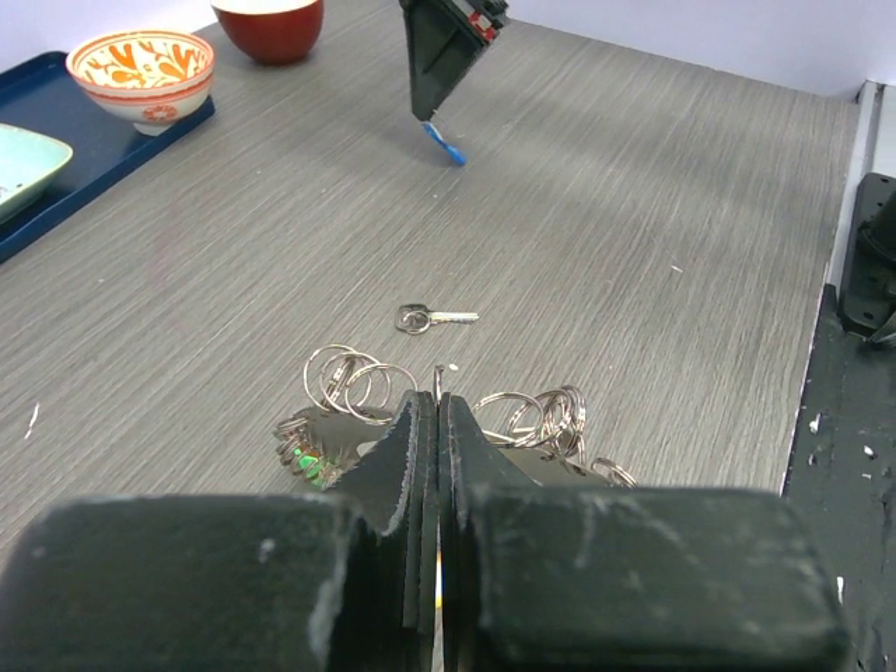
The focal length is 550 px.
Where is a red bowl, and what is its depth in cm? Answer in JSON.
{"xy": [275, 31], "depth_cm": 53.4}
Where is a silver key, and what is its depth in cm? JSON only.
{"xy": [415, 318], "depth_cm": 35.6}
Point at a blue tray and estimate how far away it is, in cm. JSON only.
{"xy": [42, 98], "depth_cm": 52.1}
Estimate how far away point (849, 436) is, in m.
0.307
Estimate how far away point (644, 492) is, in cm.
3.5
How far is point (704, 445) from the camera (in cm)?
30.1
